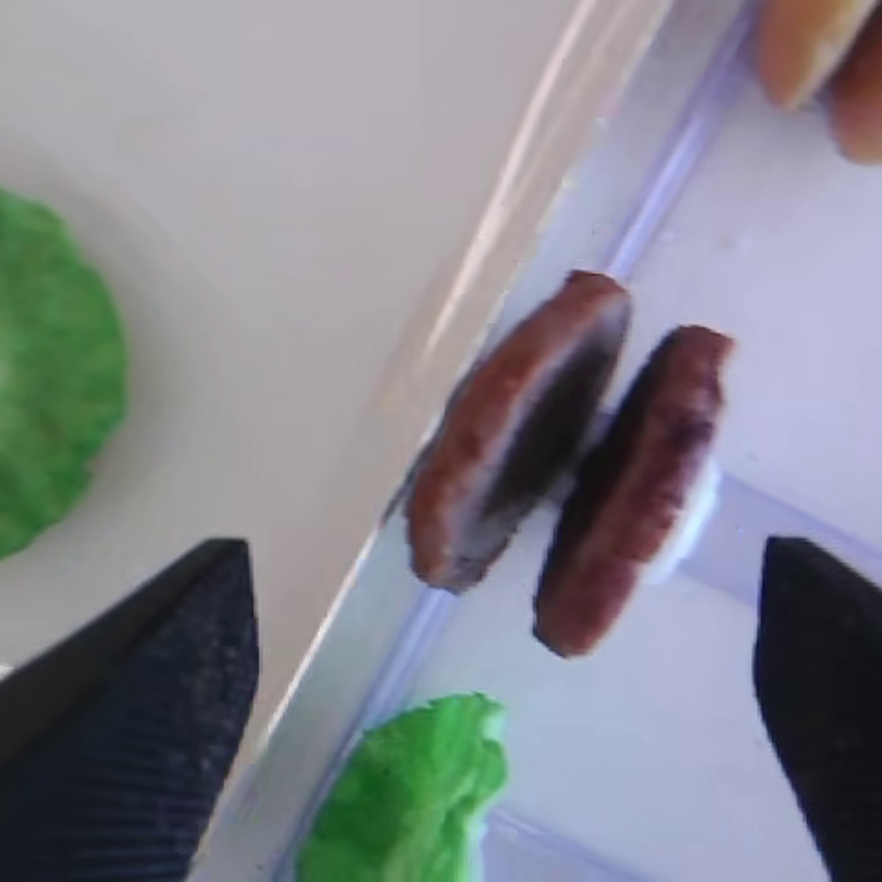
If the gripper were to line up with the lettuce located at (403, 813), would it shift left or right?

left

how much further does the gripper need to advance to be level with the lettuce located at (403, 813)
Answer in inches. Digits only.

3.6

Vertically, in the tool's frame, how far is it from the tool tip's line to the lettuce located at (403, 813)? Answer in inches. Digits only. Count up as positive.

-5.1

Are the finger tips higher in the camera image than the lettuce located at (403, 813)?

yes

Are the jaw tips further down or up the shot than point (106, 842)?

up

